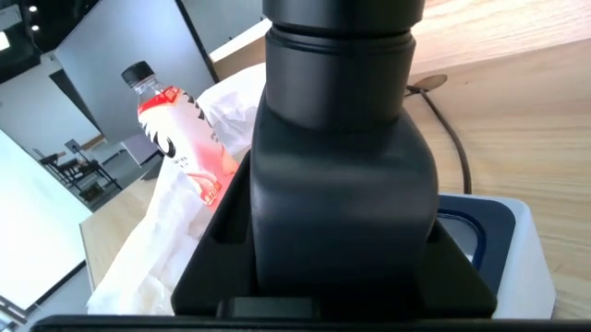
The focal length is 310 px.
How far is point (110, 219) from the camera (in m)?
0.69
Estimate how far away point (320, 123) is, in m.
0.06
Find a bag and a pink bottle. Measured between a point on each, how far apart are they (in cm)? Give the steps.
Bag: at (134, 290), depth: about 32.5 cm
Pink bottle: at (171, 115), depth: about 31.5 cm
Offset in the image plane: about 19.0 cm
Depth offset = 32.5 - 31.5 = 1.0 cm
Straight-line distance = sqrt(offset in the image plane^2 + depth offset^2) = sqrt(19.0^2 + 1.0^2) = 19.0 cm
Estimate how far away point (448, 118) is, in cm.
33.2
